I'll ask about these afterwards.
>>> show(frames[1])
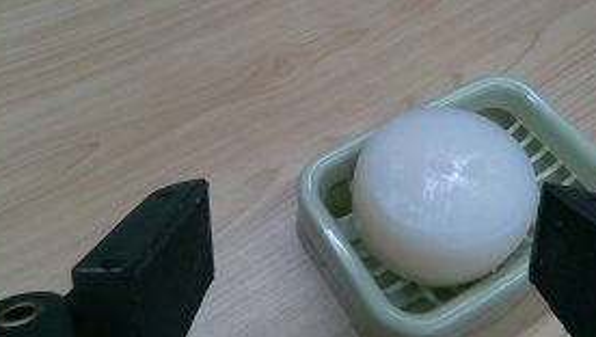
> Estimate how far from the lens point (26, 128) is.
24.7 centimeters.
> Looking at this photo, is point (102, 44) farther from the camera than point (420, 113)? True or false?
true
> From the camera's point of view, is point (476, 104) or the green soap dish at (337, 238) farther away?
I think point (476, 104).
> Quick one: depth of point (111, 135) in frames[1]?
Around 24.4 centimeters.
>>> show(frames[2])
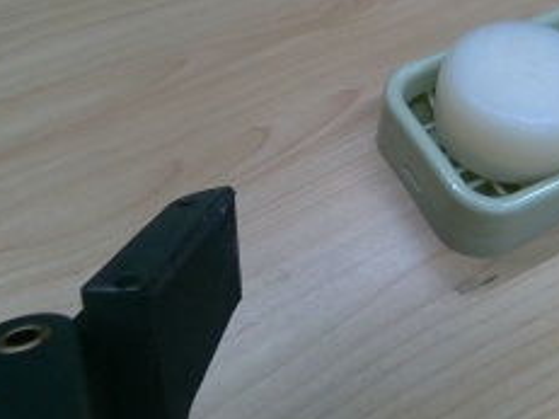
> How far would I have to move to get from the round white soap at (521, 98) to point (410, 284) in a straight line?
Estimated: 8.4 centimeters.
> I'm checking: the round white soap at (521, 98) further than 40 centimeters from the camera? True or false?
false
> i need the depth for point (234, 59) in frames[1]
That's 27.0 centimeters.
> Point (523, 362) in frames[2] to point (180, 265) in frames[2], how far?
Approximately 15.8 centimeters.
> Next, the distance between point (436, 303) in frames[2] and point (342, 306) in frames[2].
Around 3.7 centimeters.
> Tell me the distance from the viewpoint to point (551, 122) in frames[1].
Approximately 20.1 centimeters.
